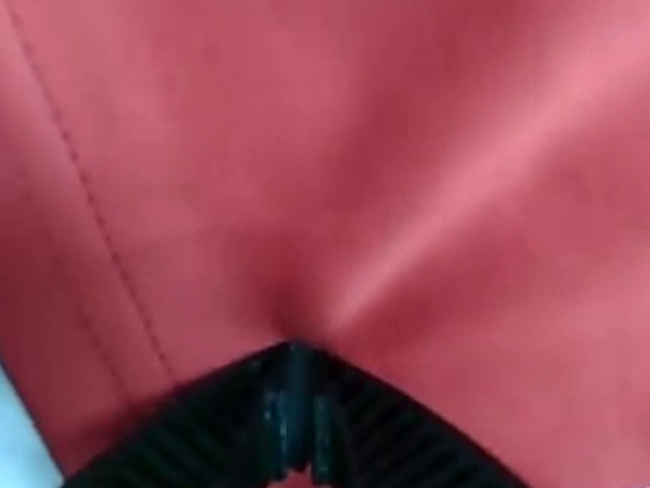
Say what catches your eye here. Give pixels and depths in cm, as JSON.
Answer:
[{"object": "red shirt", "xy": [500, 130], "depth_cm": 11.6}]

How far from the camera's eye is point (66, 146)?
10.8 centimetres

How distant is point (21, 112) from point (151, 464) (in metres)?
0.04

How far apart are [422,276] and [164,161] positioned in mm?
42

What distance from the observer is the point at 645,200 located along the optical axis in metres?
0.13

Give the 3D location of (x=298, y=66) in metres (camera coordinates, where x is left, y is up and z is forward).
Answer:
(0.003, 0.023, 0.109)

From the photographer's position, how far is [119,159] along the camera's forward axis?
0.11 meters

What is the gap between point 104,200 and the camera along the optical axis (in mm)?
113

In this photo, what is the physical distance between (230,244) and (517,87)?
45mm

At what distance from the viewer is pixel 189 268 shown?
12.1cm

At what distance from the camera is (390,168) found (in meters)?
0.12

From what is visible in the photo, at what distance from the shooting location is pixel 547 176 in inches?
4.83

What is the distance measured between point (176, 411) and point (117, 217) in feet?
0.09

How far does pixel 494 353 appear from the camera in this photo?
13.8 cm

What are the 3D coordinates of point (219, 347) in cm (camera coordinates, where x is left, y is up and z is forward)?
(1.6, -1.5, 12.7)
